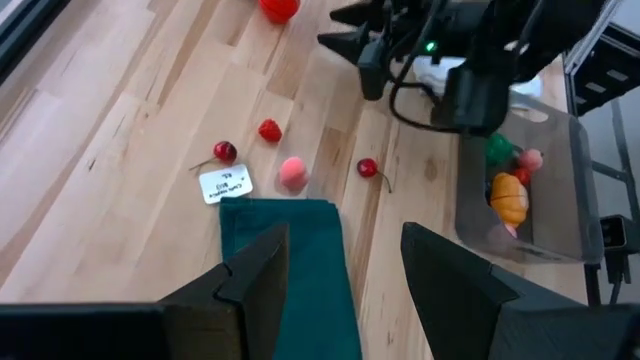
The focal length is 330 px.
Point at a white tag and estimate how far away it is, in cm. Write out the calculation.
Position in the image: (225, 183)
Endpoints: (202, 190), (249, 178)
Size in pixels = √((249 - 202)² + (190 - 178)²) = 49 px
Actual size ≈ 4.9 cm
Distance from the camera = focal length × actual size / size in pixels = 330 × 4.9 / 49 = 33.0 cm
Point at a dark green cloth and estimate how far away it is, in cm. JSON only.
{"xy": [318, 336], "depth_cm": 31.1}
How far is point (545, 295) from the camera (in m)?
0.06
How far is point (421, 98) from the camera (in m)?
0.47
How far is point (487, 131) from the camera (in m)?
0.33
